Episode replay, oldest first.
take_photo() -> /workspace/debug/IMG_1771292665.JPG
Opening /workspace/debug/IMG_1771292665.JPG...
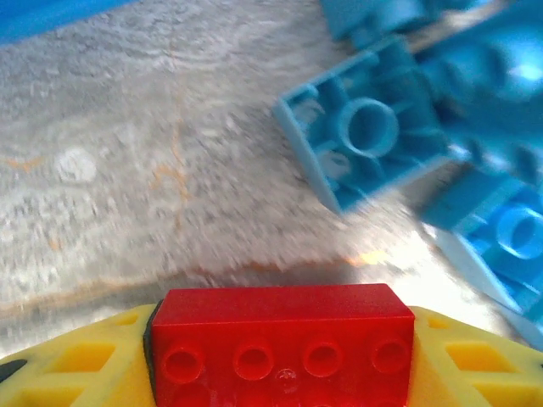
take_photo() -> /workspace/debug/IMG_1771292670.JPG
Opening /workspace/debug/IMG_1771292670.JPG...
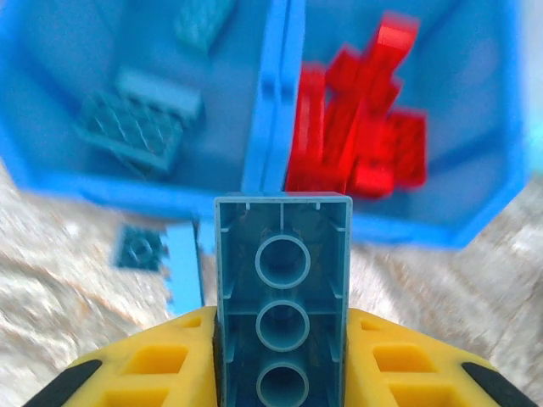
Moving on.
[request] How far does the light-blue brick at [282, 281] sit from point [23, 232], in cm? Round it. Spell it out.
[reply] Twenty-six centimetres.
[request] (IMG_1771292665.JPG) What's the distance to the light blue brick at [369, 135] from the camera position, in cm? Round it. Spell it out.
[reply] Eight centimetres.
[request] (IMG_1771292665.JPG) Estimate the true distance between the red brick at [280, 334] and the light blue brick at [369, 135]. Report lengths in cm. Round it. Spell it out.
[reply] Five centimetres.
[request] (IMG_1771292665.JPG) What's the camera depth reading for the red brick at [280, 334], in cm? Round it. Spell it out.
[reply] Seven centimetres.
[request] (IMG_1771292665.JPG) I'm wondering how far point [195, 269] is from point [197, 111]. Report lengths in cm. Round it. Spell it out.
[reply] Five centimetres.
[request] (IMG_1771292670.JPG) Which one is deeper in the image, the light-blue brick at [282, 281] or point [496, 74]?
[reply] Point [496, 74].
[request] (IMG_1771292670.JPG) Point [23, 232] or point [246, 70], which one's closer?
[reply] Point [23, 232].
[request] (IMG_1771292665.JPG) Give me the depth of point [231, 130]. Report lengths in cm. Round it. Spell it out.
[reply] Ten centimetres.
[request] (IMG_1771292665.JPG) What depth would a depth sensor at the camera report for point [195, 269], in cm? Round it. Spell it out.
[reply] Ten centimetres.
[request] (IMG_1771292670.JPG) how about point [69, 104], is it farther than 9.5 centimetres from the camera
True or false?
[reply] True.
